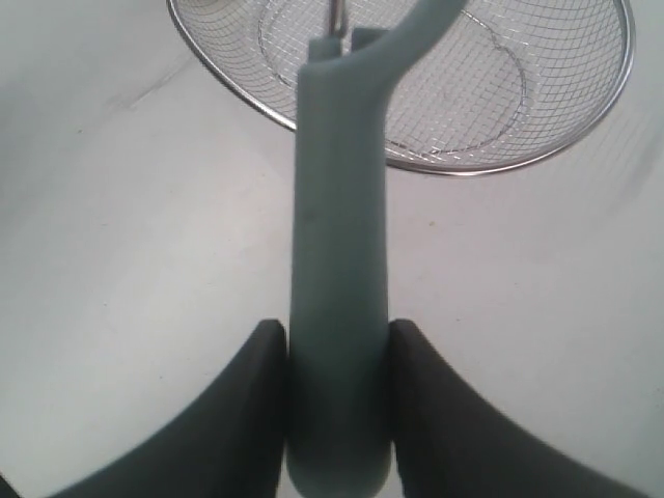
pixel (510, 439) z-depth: 7 cm
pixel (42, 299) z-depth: 33 cm
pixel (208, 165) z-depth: 36 cm
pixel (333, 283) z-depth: 11 cm
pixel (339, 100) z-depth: 11 cm
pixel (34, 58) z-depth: 42 cm
